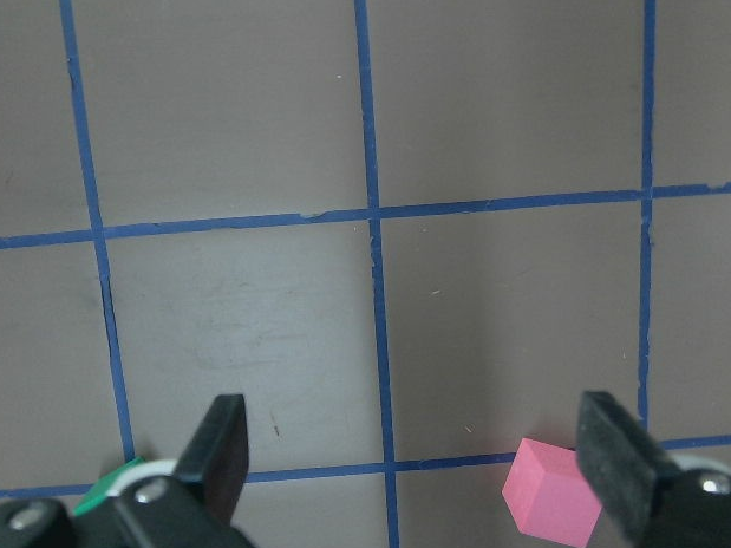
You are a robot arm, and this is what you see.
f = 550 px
Q: Find how much deeper the spot at pixel (57,489) is than the spot at pixel (609,422) in this image.
(a) 19.3 cm (b) 9.6 cm (c) 38.8 cm
A: (c)
Q: The spot at pixel (497,378): more than 110 cm from the lens or not?
(a) Yes (b) No
A: (b)
Q: Measure the spot at pixel (711,405) to the spot at pixel (497,378), straight line.
(a) 7.0 cm (b) 20.4 cm (c) 14.3 cm (d) 10.0 cm
A: (b)
Q: How far off is the spot at pixel (665,343) from whoever took this picture?
(a) 49.8 cm (b) 88.7 cm
A: (a)
